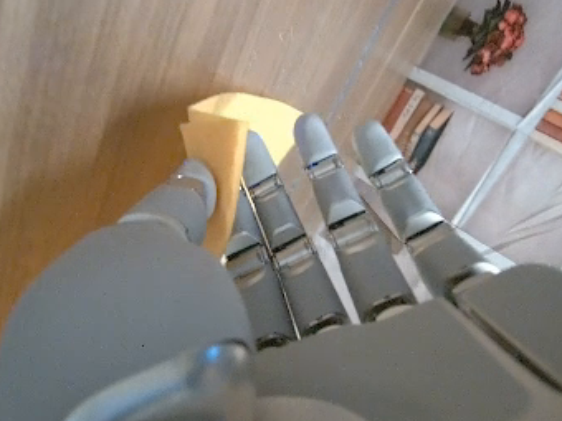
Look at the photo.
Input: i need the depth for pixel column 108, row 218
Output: About 20.8cm.
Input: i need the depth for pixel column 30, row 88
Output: About 13.5cm.
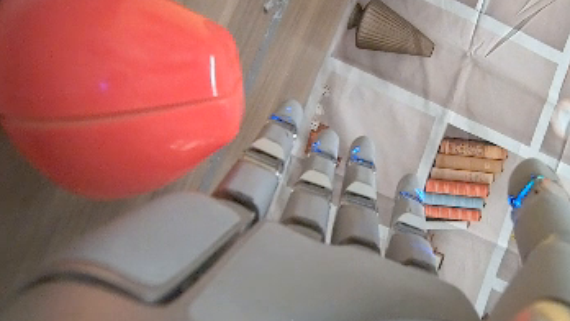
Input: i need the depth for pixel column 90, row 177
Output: About 11.5cm.
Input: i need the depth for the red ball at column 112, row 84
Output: About 10.4cm.
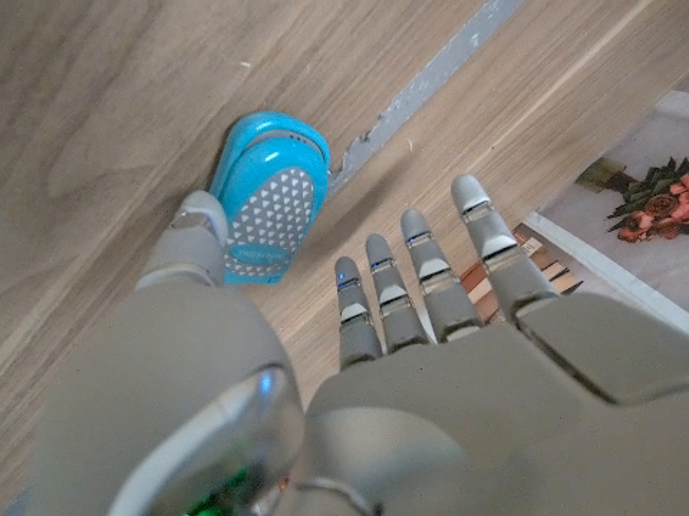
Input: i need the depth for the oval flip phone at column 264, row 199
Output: About 14.3cm.
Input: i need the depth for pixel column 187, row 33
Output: About 11.8cm.
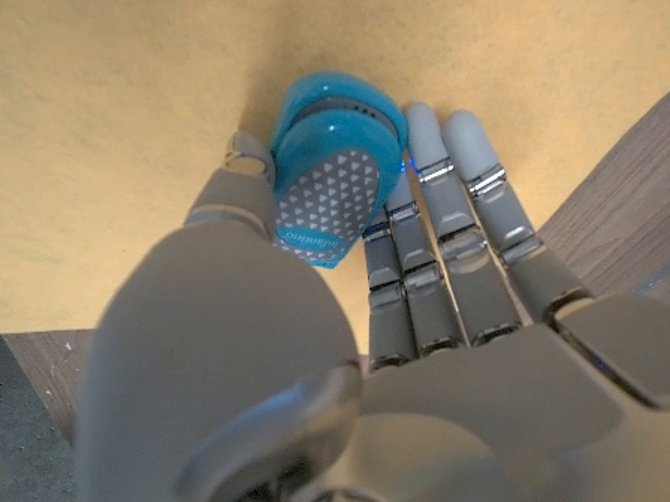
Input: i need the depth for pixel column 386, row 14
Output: About 12.6cm.
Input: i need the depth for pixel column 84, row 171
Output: About 16.2cm.
